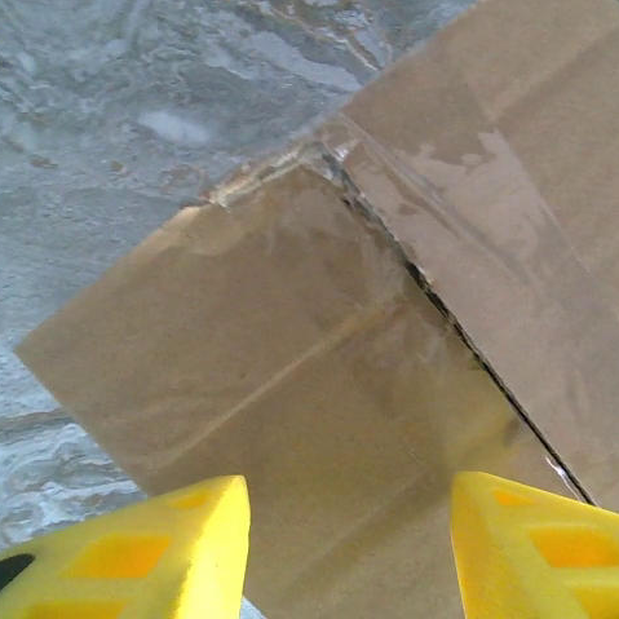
- How much should the hand move up or down, in its own frame, to line up with the box seen at (243, 374)? Reply in plain English.
- In the wrist view, the vertical jog that puts the tool tip in line with the box seen at (243, 374) is 0.9 inches up.
- What's the approach distance from the fingertips to the box seen at (243, 374)? Reply in plain English.
- Along the tool axis, the box seen at (243, 374) sits beyond the tool tip by 0.3 inches.
- Which side of the fingers is the box seen at (243, 374) on, and how far over? Reply in plain English.
- Centering the tool tip on the box seen at (243, 374) calls for a sideways translation of 0.7 inches to the left.
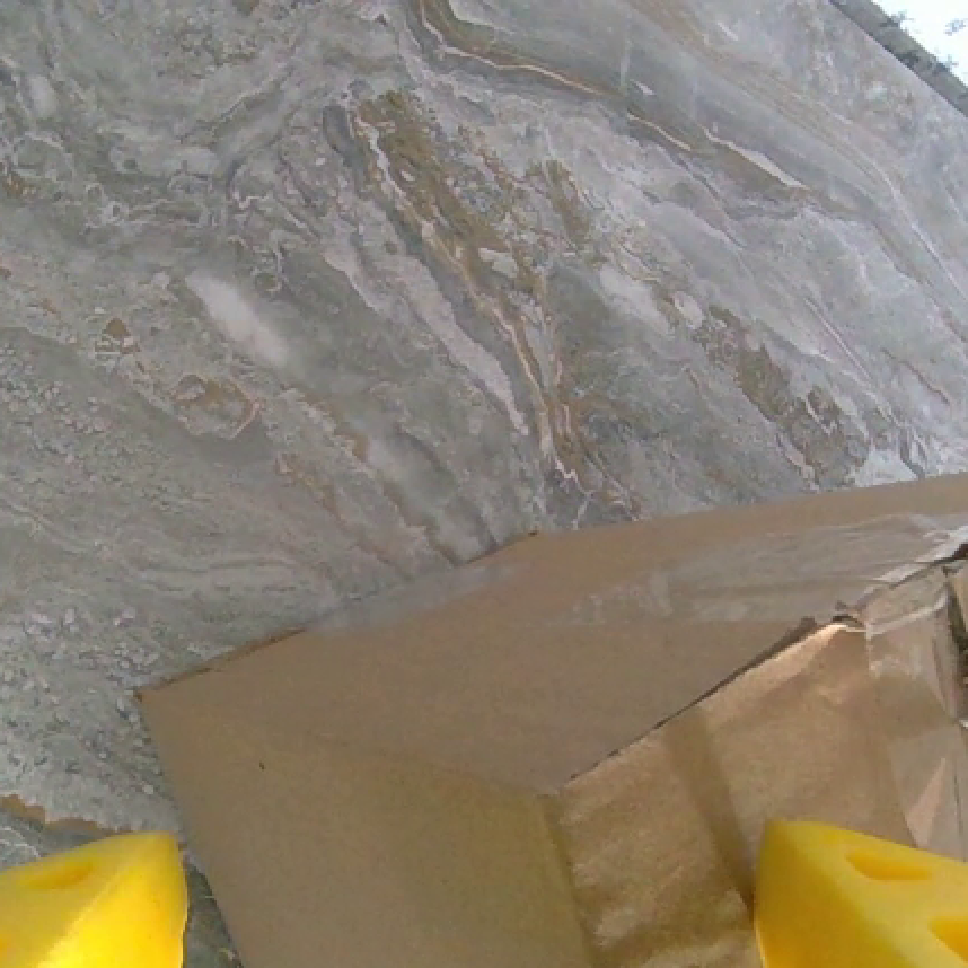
- How much should the hand move up or down, in its own frame, to line up with the express box seen at (463, 748)? Reply in plain English.
- In the wrist view, the vertical jog that puts the tool tip in line with the express box seen at (463, 748) is 0.2 inches up.
- What's the approach distance from the fingertips to the express box seen at (463, 748)? Reply in plain English.
- Along the tool axis, the express box seen at (463, 748) sits beyond the tool tip by 0.6 inches.
